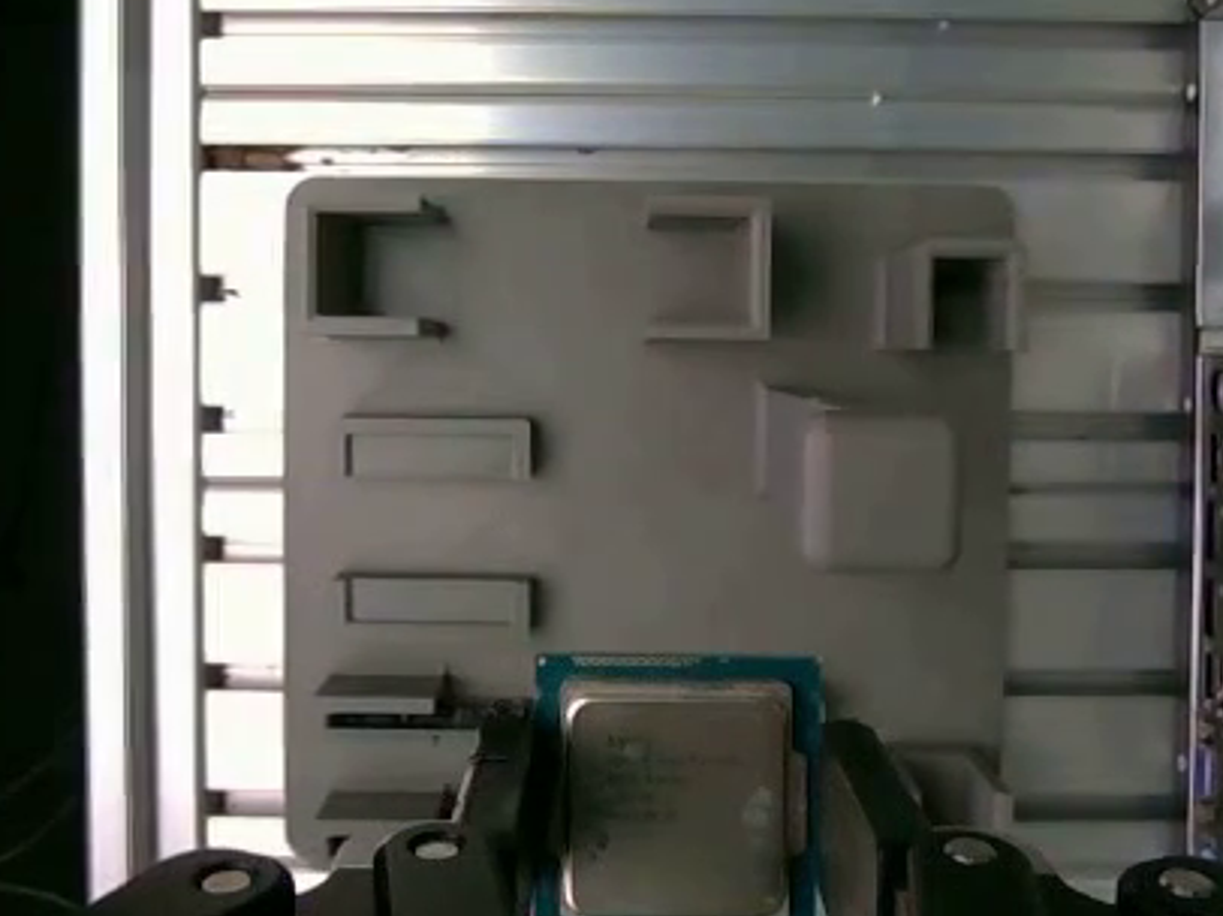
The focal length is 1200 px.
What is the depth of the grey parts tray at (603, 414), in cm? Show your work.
Actual size: about 21.6 cm
Edges: (287, 521), (1004, 521)
Size in pixels = 1004 - 287 = 717 px
Distance = focal length * actual size / size in pixels = 1200 * 21.6 / 717 = 36.2 cm
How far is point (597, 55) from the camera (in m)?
0.361
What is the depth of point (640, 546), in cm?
35.9
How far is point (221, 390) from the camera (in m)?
0.366
